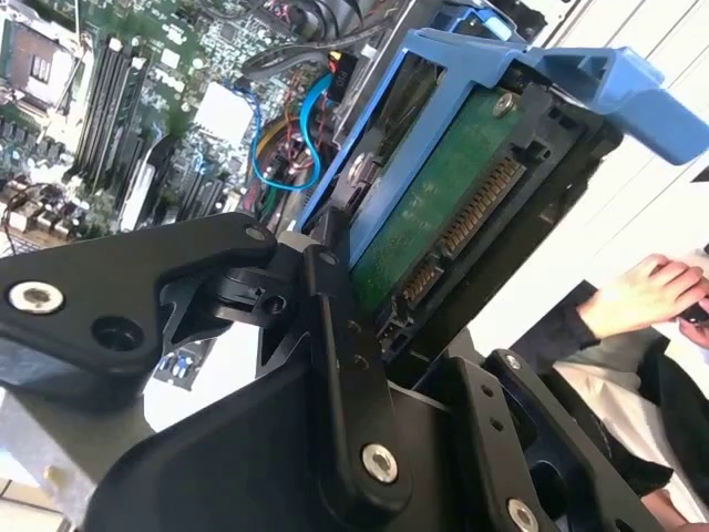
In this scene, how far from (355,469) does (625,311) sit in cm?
71.3

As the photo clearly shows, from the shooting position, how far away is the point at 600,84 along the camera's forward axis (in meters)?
0.077

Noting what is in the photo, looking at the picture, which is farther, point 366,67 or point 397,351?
point 366,67

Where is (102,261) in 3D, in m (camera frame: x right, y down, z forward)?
(-0.044, -0.001, 0.076)

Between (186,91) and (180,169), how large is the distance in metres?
0.078

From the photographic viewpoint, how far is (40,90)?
40.2cm

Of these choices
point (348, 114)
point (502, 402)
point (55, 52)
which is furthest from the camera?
point (55, 52)

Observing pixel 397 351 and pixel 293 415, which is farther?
pixel 397 351

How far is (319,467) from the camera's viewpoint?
0.216ft

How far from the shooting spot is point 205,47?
38.1cm

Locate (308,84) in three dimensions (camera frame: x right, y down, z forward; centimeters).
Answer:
(-4.0, -16.2, 39.6)

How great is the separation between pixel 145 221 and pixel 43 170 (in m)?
0.110

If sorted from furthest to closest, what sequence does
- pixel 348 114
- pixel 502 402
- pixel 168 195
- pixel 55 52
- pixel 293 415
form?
pixel 168 195 > pixel 55 52 > pixel 348 114 > pixel 502 402 > pixel 293 415

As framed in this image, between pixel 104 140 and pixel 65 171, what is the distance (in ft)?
0.223

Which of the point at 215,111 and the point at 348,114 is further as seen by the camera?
the point at 215,111

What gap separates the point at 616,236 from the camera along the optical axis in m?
0.501

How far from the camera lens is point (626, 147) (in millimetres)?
438

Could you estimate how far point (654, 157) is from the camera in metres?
0.444

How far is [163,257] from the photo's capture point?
3.33 inches

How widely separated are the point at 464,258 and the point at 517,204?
0.017 metres

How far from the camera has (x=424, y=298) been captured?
0.107m

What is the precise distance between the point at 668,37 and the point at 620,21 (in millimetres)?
46

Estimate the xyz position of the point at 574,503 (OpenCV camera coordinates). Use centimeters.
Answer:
(4.6, 4.9, 8.9)
